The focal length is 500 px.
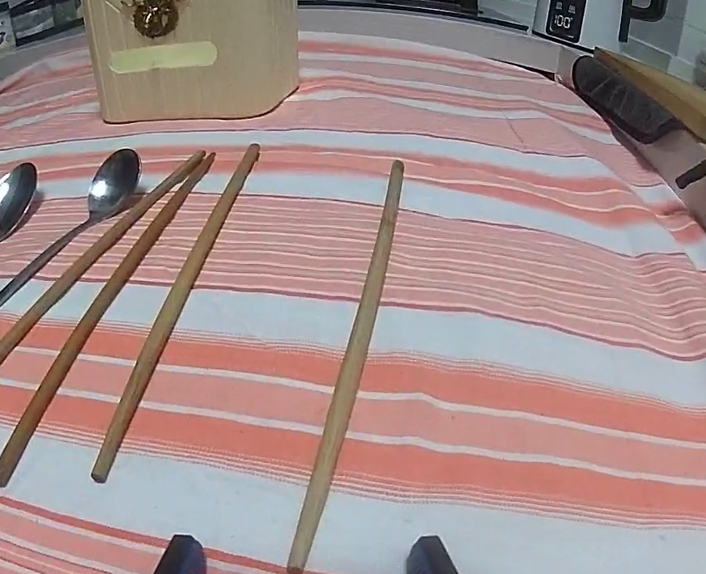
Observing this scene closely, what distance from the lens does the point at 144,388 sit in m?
0.155

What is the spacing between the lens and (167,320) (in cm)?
17.7

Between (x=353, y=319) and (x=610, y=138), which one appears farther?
(x=610, y=138)

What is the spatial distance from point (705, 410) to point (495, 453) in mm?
100

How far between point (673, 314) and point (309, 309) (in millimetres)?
171

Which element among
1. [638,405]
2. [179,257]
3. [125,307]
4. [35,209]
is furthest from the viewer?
[35,209]

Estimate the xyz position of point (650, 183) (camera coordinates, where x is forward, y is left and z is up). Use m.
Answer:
(0.330, -0.227, 0.093)

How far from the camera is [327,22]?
2.119 feet

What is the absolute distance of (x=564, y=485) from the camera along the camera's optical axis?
0.438ft

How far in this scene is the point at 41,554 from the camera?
0.335 feet

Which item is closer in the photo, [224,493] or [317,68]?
[224,493]

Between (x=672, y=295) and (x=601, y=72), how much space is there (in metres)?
0.357

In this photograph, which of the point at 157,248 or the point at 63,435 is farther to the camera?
the point at 157,248

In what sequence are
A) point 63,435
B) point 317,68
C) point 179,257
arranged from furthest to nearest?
point 317,68
point 179,257
point 63,435

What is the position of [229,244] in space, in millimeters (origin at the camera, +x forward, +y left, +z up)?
(227, 56, 21)

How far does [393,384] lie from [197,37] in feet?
1.039

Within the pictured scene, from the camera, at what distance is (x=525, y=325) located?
0.191 metres

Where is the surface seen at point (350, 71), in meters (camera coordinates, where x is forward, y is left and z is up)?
(0.507, -0.002, 0.237)

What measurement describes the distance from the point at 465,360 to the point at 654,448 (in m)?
0.077

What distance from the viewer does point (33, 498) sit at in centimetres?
11.7

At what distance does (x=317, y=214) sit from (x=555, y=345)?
0.426 feet

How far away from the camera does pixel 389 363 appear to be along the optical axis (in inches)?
6.70

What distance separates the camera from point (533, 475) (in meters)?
0.136
